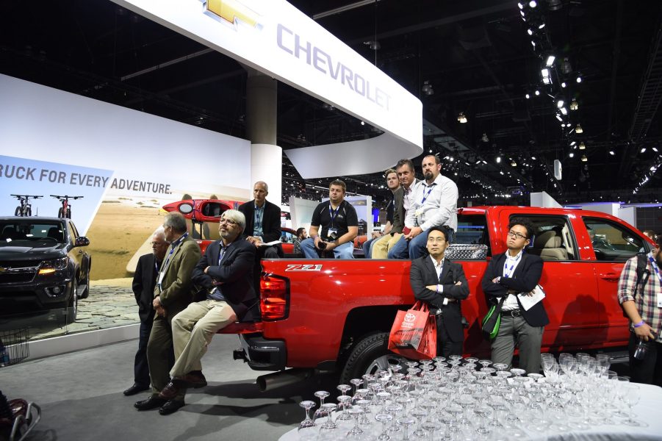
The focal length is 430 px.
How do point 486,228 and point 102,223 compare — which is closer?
point 486,228

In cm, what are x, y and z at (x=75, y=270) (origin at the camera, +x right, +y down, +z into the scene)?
(-355, 69, 594)

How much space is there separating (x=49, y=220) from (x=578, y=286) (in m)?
6.72

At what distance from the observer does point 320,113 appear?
16500 mm

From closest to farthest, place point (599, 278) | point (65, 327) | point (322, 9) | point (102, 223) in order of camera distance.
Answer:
point (599, 278)
point (65, 327)
point (102, 223)
point (322, 9)

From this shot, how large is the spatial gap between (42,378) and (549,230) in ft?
17.8

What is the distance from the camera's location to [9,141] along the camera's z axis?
624cm

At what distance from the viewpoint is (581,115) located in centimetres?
1673

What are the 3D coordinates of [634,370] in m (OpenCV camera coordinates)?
(2.21, 1.09, 3.12)

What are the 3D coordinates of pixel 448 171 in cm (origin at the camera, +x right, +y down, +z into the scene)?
(678, -282, 2470)

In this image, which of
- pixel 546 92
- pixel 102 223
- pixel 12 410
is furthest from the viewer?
pixel 546 92

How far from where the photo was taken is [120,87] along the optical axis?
11.7 m

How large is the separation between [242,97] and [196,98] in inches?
64.1

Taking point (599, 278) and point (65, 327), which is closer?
point (599, 278)

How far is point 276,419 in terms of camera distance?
340cm

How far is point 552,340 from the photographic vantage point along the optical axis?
3.71 m

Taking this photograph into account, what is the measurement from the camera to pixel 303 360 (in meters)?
3.07

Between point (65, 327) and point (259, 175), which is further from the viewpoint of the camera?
point (259, 175)

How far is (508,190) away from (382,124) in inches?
1113

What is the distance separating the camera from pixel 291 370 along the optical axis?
315 cm

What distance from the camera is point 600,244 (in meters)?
4.49

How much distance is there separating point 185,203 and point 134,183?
1.03 m

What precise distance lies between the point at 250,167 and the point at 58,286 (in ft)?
18.1
